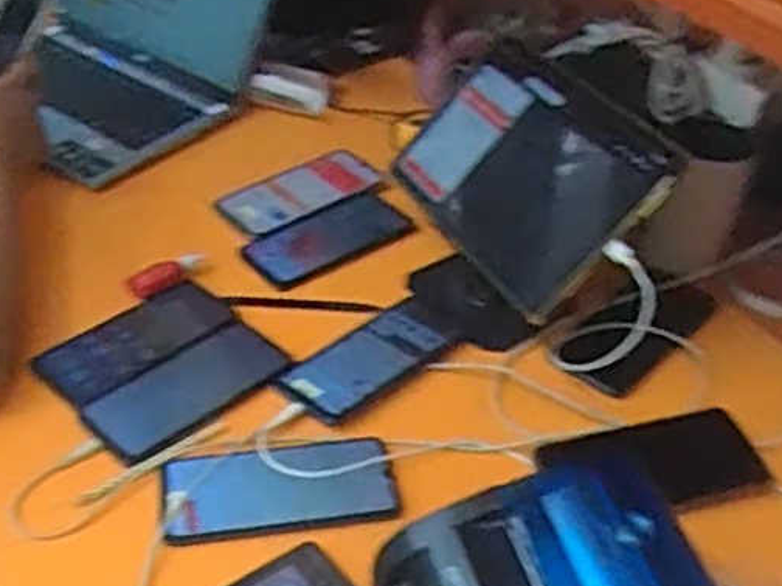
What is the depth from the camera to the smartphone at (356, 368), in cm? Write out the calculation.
Edge pixels: (301, 402), (438, 318)
Actual span parallel to the image plane: about 13.1 cm
Span in pixels = sqrt((438 - 301)^2 + (402 - 318)^2) = 161 px
Focal length: about 940 px
Distance = focal length * actual span / span in pixels = 940 * 13.1 / 161 = 76.5 cm
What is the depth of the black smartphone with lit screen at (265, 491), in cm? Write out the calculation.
Edge pixels: (162, 505), (393, 474)
Actual span parallel to the image plane: about 16.6 cm
Span in pixels = sqrt((393 - 162)^2 + (505 - 474)^2) = 233 px
Distance = focal length * actual span / span in pixels = 940 * 16.6 / 233 = 67.0 cm
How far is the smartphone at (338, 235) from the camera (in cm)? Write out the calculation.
Edge pixels: (256, 271), (396, 208)
Actual span parallel to the image plane: about 14.7 cm
Span in pixels = sqrt((396 - 256)^2 + (271 - 208)^2) = 154 px
Distance = focal length * actual span / span in pixels = 940 * 14.7 / 154 = 89.7 cm
